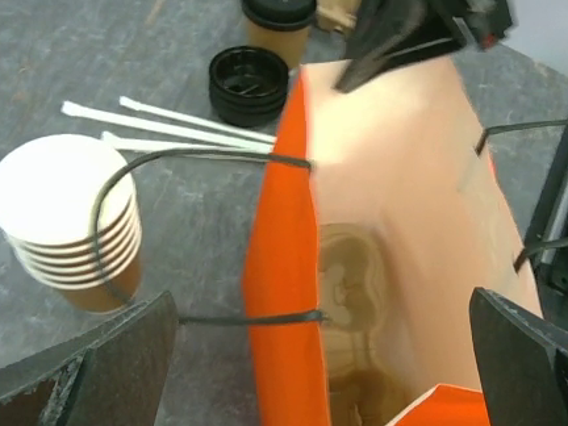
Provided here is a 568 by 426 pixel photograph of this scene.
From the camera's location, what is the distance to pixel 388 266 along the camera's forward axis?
0.443 metres

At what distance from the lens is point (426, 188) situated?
0.364m

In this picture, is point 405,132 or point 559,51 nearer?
point 405,132

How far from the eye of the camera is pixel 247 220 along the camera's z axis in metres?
0.541

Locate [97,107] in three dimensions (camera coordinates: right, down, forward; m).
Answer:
(-0.207, -0.118, 0.601)

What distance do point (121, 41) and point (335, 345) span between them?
46.7 cm

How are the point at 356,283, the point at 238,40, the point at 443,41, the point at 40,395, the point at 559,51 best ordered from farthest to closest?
the point at 559,51
the point at 238,40
the point at 356,283
the point at 443,41
the point at 40,395

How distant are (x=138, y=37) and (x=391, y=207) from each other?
42.1 cm

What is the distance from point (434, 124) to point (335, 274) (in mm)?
172

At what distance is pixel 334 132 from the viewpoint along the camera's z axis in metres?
0.350

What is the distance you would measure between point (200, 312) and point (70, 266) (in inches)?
5.83

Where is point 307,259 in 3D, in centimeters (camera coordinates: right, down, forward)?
(1.3, 2.6, 28.0)

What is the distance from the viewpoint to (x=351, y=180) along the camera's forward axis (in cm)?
40.7

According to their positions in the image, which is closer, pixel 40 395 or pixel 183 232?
pixel 40 395

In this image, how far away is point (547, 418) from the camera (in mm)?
92

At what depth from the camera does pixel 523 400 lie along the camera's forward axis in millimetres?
104

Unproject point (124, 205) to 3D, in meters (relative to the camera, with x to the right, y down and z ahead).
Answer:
(-0.106, -0.004, 0.355)

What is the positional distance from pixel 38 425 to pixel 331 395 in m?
0.363

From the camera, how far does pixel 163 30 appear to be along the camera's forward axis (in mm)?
681

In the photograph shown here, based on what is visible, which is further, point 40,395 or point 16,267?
point 16,267

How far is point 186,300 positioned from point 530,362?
1.360 ft

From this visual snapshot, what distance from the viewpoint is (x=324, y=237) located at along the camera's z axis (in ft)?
1.488

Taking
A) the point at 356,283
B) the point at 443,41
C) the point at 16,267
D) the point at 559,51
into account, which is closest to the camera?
the point at 443,41
